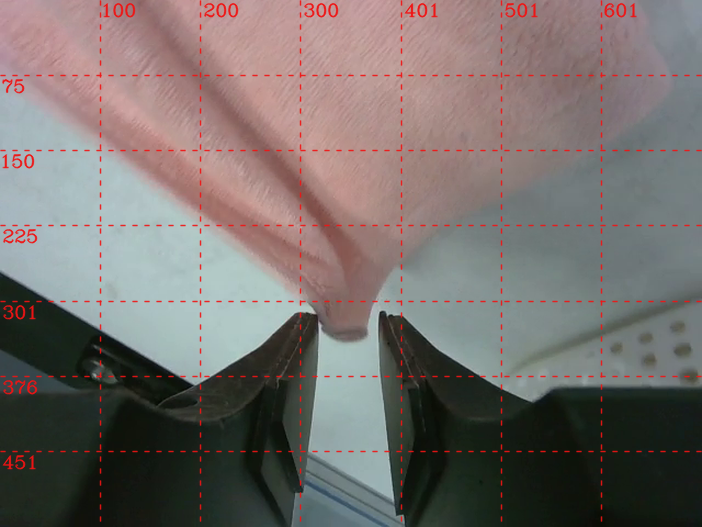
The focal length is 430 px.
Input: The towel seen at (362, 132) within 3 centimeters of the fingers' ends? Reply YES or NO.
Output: NO
